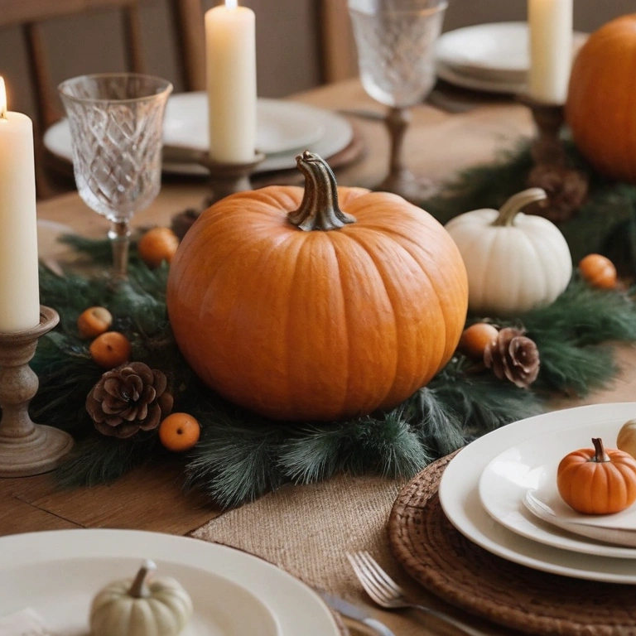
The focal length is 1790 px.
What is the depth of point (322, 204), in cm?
128.2
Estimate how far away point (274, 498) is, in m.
1.212
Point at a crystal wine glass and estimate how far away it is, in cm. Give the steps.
Pixel: (117, 146)
Endpoints: (114, 73), (121, 277)
Apparent span = √((121 − 114)² + (277 − 73)²) = 204 px
Physical span ≈ 16.4 cm
Depth = focal length × physical span ÷ apparent span = 1790 × 16.4 ÷ 204 = 143.9 cm
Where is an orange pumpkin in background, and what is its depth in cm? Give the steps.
Pixel: (316, 297)
Endpoints: (167, 297), (467, 297)
Apparent span = 467 − 167 = 300 px
Physical span ≈ 21.3 cm
Depth = focal length × physical span ÷ apparent span = 1790 × 21.3 ÷ 300 = 127.1 cm
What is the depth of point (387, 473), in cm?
124.2
